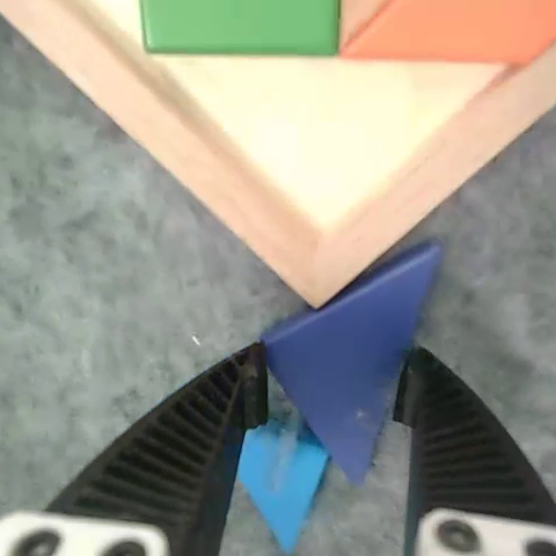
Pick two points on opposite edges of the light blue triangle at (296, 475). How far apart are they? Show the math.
Real size ≈ 2.3 cm
Opposite edges: (254, 502), (327, 457)
Size in pixels = sqrt((327 - 254)^2 + (502 - 457)^2) = 86 px
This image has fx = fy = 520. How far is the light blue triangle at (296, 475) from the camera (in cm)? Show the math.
Distance from the camera = focal length * real size / size in pixels = 520 * 2.3 / 86 = 13.9 cm
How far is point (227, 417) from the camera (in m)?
0.099
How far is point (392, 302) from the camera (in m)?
0.116
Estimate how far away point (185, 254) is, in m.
0.120
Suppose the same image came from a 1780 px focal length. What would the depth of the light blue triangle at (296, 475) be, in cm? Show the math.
Distance from the camera = focal length * real size / size in pixels = 1780 * 2.3 / 86 = 47.6 cm
